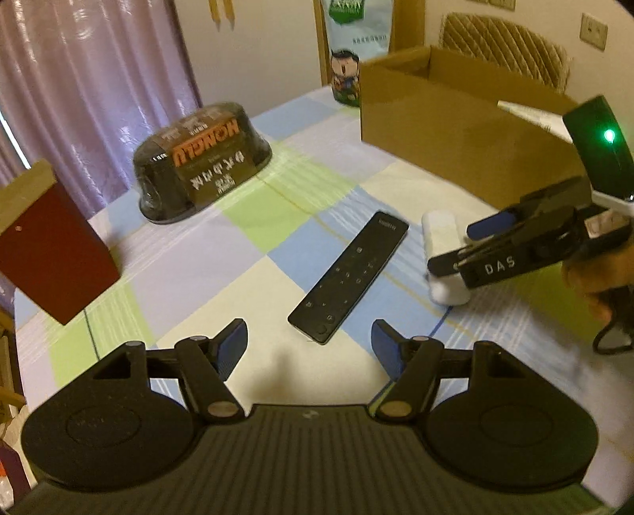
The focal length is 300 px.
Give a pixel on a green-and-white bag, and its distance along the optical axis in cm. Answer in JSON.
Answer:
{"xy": [352, 52], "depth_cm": 41.6}

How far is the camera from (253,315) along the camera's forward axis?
0.259 meters

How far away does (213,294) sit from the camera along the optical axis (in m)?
0.277

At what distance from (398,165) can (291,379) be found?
11.96 inches

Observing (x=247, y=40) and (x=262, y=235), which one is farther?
(x=247, y=40)

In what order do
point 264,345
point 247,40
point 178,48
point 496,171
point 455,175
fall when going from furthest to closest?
point 178,48, point 247,40, point 455,175, point 496,171, point 264,345

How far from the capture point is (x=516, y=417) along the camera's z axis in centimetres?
4.6

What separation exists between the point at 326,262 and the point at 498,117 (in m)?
0.239

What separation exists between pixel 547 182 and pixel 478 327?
0.577 ft

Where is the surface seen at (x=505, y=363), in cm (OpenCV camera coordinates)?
(6.1, 3.4, 7.2)

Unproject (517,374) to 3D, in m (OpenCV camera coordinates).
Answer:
(0.060, 0.035, 0.064)

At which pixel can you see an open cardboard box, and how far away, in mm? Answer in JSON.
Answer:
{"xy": [468, 131], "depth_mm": 278}

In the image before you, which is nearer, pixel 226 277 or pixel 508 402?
pixel 508 402

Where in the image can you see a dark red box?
(47,241)

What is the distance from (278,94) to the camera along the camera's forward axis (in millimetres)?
775

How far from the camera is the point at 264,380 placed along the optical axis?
0.220 m

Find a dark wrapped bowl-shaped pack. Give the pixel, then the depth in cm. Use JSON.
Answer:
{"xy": [202, 158], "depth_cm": 33.0}

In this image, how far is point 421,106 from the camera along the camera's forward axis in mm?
304

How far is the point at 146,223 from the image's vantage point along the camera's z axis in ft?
1.163

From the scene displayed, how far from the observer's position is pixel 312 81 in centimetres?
64.5

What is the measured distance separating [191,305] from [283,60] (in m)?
0.679

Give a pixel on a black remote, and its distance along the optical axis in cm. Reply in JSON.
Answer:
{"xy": [351, 275], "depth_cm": 26.2}

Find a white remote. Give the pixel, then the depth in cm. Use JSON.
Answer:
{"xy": [442, 232], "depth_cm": 28.1}
